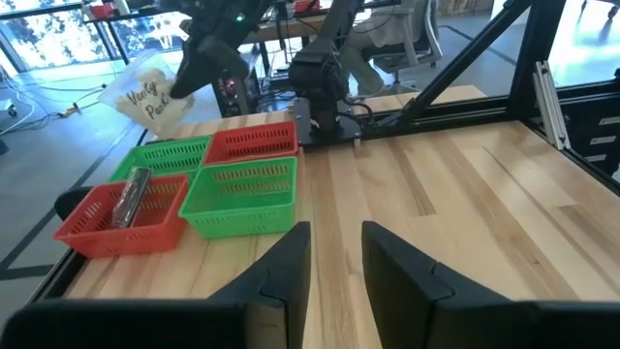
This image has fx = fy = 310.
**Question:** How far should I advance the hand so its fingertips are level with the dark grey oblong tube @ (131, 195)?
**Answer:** Around 32.4 centimeters

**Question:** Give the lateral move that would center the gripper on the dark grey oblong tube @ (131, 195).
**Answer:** Left by 27.7 centimeters

